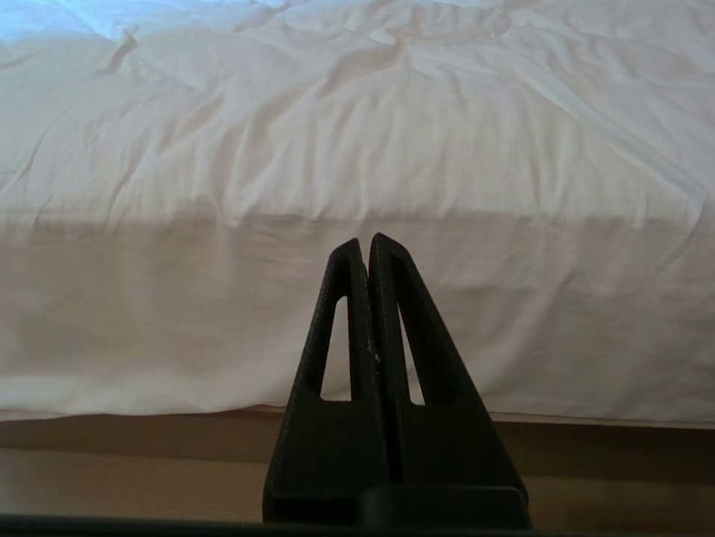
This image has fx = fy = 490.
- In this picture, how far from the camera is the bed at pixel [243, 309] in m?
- Approximately 0.400 metres.
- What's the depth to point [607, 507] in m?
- Approximately 0.741 metres.
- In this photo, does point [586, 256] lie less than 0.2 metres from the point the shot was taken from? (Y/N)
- N.
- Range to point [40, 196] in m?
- Approximately 0.354 metres.
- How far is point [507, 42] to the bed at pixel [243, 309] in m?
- Approximately 0.393 metres.
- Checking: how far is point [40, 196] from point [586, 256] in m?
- Approximately 0.415 metres.
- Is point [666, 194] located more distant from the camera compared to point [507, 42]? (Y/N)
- N.
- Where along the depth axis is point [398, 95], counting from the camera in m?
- Approximately 0.410 metres.
